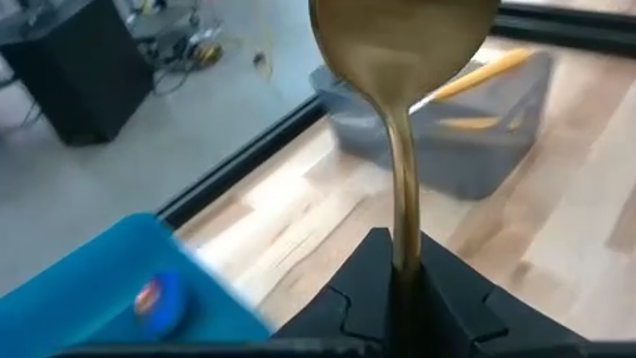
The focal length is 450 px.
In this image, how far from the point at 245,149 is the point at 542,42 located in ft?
1.267

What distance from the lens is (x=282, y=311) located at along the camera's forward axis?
33.6cm

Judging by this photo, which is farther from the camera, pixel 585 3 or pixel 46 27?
pixel 46 27

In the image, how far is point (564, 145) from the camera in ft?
1.305

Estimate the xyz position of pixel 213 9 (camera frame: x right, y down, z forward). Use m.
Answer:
(-0.790, -1.295, 3.465)

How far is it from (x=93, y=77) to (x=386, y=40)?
7.910 ft

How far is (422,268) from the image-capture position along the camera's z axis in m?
0.083

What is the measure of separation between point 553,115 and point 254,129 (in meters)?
1.779

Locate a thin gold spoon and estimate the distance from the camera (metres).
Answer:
[404, 11], 0.089 metres

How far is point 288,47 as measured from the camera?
8.988 feet

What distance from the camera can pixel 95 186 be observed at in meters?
2.050

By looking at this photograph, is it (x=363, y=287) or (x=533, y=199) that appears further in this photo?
(x=533, y=199)

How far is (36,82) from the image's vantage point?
6.818 feet

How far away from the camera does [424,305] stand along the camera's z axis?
3.19 inches

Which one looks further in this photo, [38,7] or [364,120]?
[38,7]

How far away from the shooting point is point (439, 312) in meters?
0.072

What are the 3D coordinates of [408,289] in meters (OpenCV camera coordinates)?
(0.018, 0.022, 0.087)

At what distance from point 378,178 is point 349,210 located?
0.046 metres
